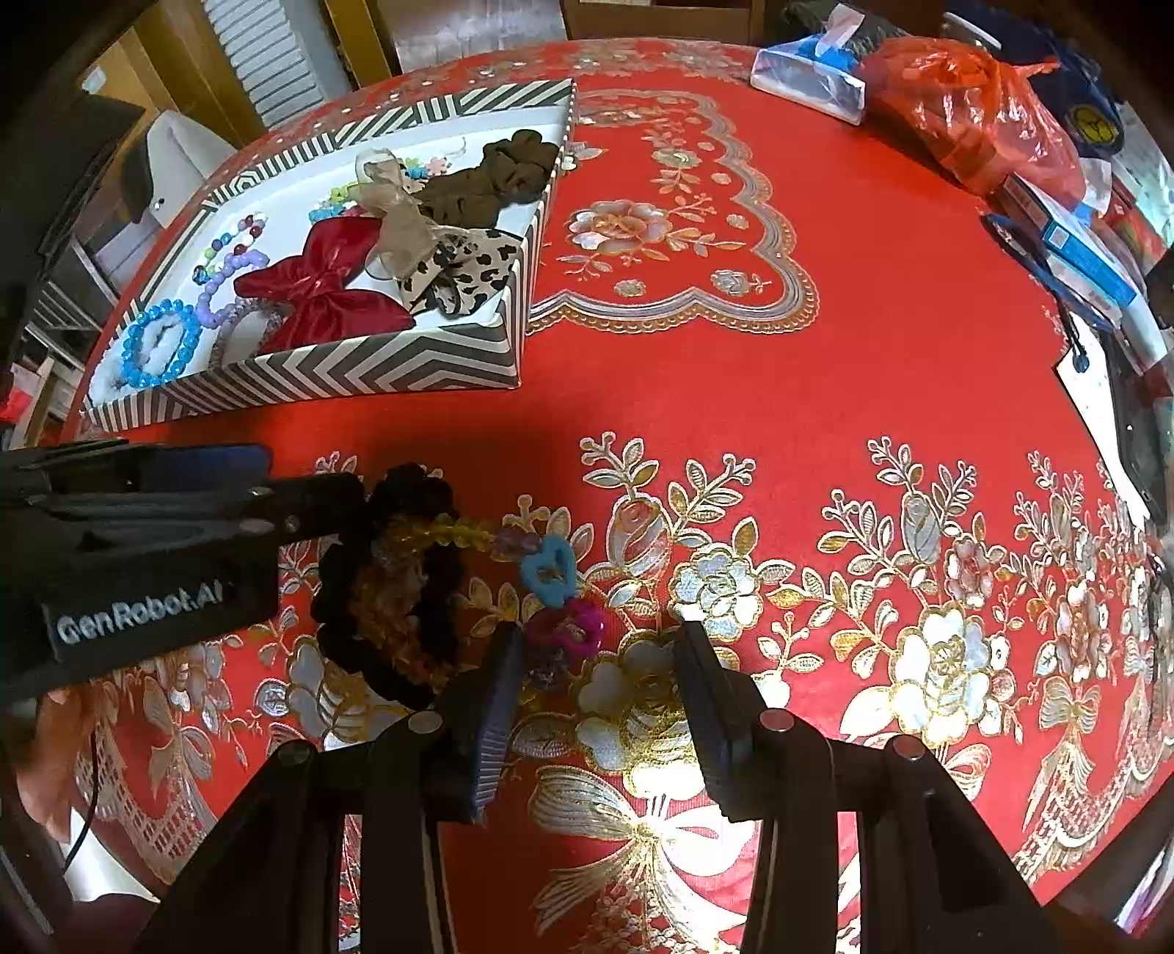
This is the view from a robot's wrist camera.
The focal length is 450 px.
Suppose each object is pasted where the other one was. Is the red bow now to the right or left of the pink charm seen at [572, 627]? right
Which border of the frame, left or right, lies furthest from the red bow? right
